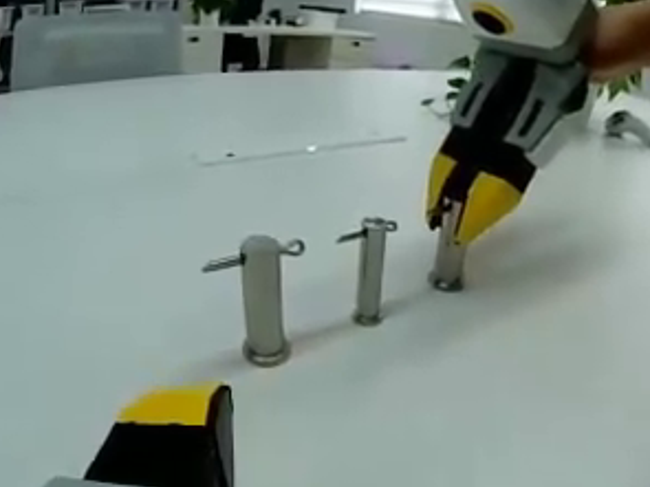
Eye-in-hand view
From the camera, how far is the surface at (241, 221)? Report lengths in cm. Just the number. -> 38.0
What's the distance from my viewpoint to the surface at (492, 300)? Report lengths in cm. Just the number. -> 29.2
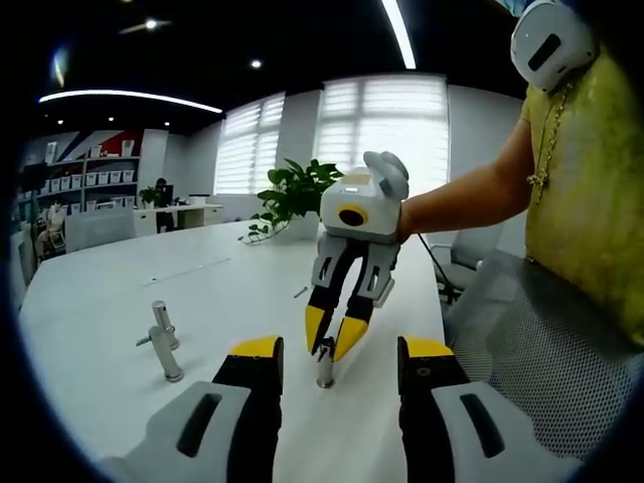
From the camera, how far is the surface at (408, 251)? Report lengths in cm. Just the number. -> 89.4
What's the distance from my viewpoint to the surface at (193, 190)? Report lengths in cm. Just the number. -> 402.3
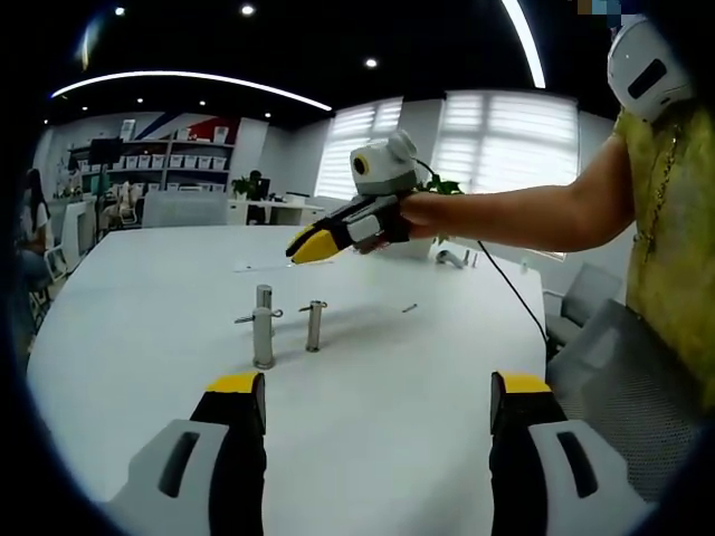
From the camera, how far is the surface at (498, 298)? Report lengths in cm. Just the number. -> 63.2
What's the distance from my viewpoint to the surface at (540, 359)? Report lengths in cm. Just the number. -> 31.8
